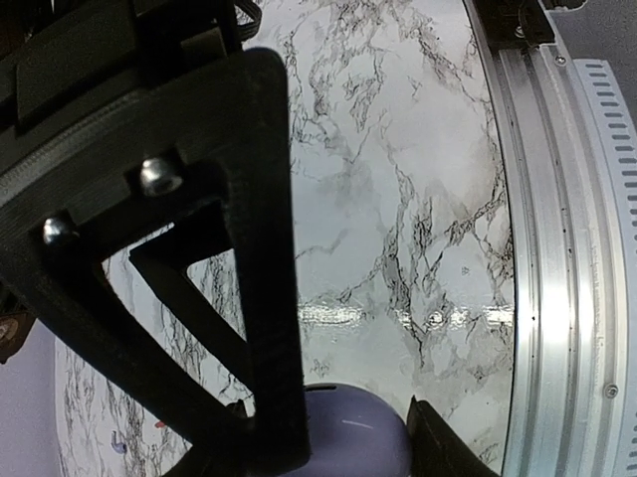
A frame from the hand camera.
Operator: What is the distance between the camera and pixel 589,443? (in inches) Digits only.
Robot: 6
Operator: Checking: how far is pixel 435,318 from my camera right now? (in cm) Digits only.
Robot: 23
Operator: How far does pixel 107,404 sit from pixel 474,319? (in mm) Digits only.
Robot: 471
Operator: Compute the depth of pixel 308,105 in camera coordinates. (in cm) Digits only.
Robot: 32
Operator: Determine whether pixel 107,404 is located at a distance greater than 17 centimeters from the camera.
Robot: Yes
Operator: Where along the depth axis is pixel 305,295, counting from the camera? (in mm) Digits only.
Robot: 276
